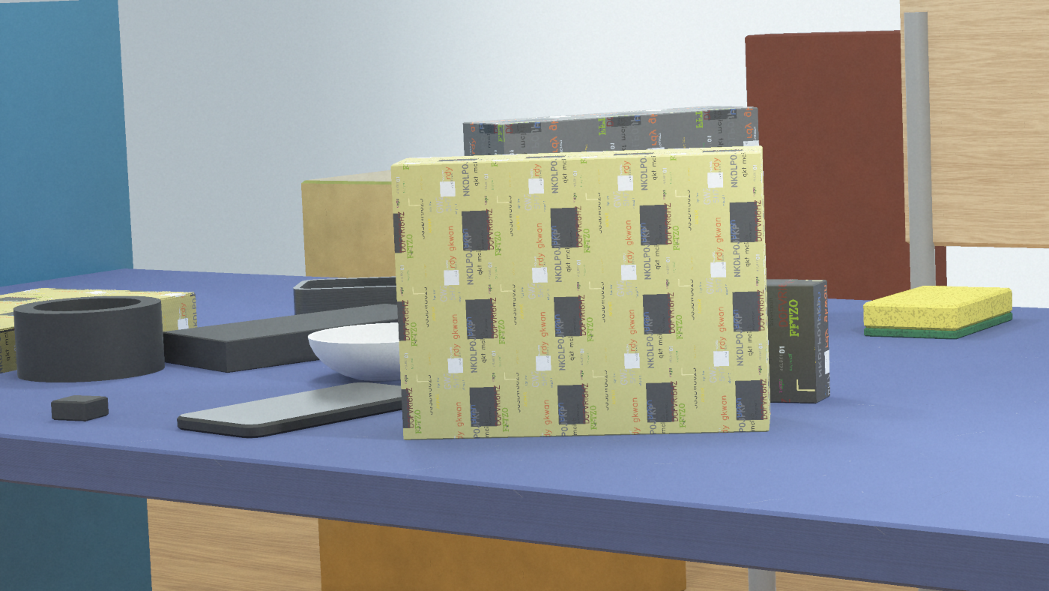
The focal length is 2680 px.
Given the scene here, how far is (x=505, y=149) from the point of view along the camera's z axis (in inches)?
74.97

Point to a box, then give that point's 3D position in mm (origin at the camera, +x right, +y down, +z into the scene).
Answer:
(582,293), at (33, -1, 1533)

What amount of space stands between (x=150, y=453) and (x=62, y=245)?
105.2cm

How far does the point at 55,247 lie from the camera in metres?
2.570

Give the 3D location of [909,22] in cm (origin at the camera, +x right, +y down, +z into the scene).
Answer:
(42.6, -30.3, 296.9)

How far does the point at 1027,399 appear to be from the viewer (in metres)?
1.610

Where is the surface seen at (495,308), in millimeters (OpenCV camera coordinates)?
(-17, 8, 1540)

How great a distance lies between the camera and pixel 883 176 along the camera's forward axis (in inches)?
187.77

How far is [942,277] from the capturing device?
479.7 cm

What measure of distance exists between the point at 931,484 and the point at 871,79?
346.4 cm

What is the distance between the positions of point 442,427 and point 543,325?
8.4cm

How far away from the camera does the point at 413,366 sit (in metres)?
1.549

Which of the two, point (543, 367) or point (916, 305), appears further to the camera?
point (916, 305)

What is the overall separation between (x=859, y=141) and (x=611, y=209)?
3.319 m

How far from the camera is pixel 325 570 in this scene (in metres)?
3.902

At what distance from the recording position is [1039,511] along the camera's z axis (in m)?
1.275
